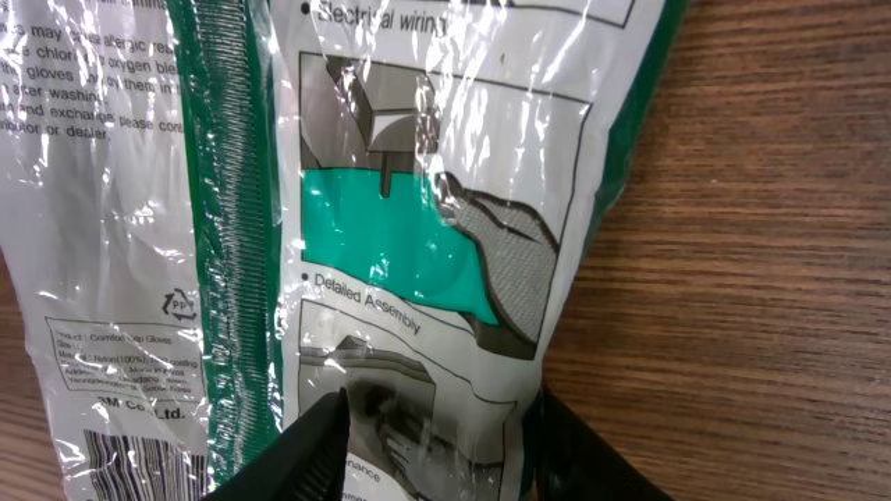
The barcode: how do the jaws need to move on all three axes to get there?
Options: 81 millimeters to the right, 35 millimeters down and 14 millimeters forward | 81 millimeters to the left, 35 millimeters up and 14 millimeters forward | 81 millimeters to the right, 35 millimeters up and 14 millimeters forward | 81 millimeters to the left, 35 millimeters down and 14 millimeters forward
81 millimeters to the left, 35 millimeters down and 14 millimeters forward
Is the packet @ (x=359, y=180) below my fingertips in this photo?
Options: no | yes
no
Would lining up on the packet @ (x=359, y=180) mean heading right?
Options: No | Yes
No
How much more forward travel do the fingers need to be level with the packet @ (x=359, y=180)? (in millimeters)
5 millimeters
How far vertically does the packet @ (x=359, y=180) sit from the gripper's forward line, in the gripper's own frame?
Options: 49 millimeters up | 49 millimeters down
49 millimeters up
